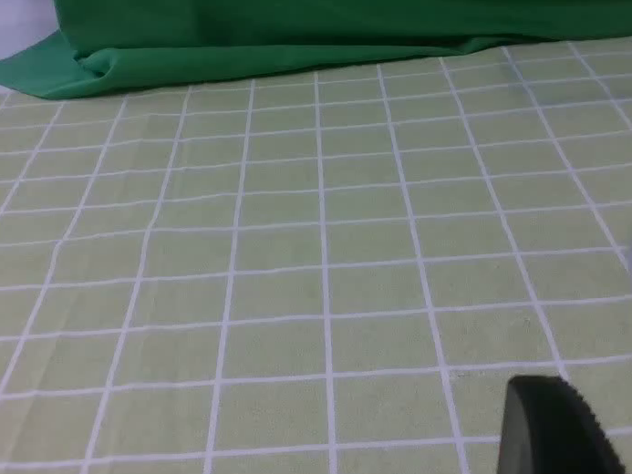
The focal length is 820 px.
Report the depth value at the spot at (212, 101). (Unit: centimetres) It's 59.7 cm away.
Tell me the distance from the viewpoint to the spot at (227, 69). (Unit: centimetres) That's 62.3 cm.
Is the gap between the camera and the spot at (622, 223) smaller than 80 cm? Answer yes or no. yes
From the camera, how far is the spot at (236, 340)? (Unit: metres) Depth: 0.372 m.
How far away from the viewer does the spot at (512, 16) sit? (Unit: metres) 0.621 m, roughly.
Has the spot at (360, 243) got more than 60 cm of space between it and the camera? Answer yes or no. no
